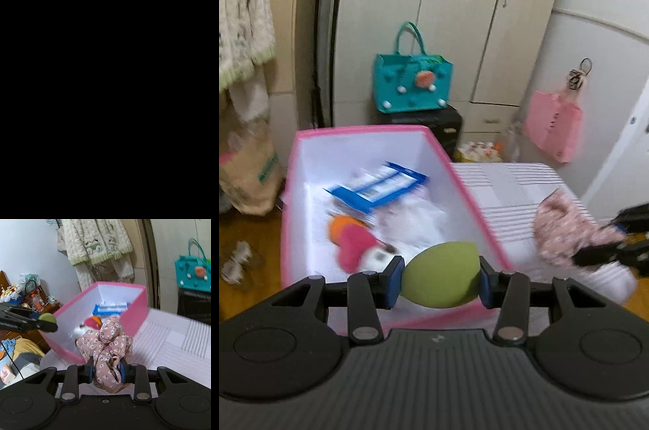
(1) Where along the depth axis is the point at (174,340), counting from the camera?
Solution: ~31.3 cm
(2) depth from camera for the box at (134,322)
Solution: ~34.3 cm
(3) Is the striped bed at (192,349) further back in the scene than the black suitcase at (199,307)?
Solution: nope
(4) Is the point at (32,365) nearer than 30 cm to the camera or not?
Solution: nope
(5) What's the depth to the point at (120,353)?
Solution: ~13.3 cm
